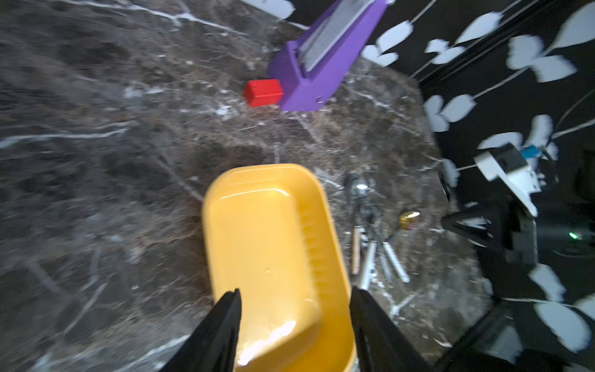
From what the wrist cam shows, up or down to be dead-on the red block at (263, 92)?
Up

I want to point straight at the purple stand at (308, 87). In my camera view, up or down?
Up

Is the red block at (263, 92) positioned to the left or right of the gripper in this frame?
Left

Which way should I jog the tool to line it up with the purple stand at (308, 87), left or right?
Right

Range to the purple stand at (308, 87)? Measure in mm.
Roughly 352 millimetres

